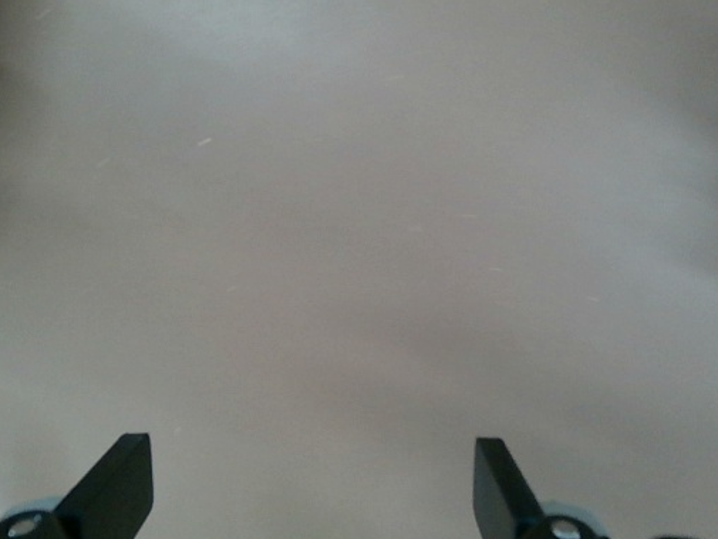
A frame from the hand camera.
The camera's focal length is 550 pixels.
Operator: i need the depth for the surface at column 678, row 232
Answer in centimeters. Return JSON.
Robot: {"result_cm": 53.3}
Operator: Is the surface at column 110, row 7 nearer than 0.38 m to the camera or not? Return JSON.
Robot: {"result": false}
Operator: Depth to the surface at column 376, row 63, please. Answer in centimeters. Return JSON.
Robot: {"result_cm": 50.6}
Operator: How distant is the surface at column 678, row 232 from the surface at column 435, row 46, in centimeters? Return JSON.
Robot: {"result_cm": 29.6}
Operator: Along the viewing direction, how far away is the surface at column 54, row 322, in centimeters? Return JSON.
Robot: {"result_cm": 57.1}
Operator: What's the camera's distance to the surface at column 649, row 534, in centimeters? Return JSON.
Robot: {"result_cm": 60.7}
